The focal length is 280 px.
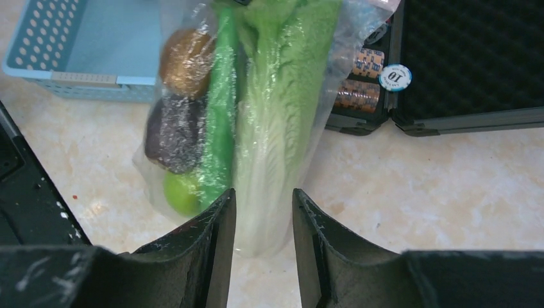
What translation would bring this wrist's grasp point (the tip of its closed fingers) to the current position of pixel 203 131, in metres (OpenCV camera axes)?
(-0.062, -0.044, 0.117)

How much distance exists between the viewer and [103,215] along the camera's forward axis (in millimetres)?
369

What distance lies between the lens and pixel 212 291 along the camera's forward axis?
83 mm

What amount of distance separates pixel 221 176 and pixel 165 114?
0.079 metres

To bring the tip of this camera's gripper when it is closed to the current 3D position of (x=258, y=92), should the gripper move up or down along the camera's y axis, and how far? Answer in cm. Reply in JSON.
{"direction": "up", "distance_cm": 7.7}

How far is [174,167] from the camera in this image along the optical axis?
0.278 m

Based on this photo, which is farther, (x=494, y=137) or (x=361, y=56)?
(x=494, y=137)

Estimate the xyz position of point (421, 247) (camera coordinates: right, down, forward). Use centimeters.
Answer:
(19.6, 11.9, 36.0)

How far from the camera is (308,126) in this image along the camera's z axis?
266 millimetres

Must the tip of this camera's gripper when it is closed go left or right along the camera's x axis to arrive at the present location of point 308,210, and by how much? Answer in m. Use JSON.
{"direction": "right", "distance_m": 0.018}

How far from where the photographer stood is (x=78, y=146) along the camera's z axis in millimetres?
396

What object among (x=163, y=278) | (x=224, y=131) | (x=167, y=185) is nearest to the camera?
(x=163, y=278)

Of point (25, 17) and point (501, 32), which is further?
point (25, 17)

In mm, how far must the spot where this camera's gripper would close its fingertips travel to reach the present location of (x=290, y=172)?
123

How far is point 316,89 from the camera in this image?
26.0cm

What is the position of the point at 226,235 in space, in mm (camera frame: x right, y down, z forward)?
(-18, 31, 110)

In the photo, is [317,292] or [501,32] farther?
[501,32]

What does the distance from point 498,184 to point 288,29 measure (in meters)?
0.367

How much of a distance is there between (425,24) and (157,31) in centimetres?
40.5

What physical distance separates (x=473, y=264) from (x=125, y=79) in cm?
37.5

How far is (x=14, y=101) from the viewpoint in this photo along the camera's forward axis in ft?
1.361

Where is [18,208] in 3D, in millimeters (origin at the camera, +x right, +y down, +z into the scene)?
(-339, 70, 367)

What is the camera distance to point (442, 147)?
1.308ft

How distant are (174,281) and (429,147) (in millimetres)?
427

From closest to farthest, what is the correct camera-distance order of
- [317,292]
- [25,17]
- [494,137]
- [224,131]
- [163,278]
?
[163,278] < [317,292] < [224,131] < [25,17] < [494,137]

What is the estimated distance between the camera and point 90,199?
0.375 meters

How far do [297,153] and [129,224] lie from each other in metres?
0.254
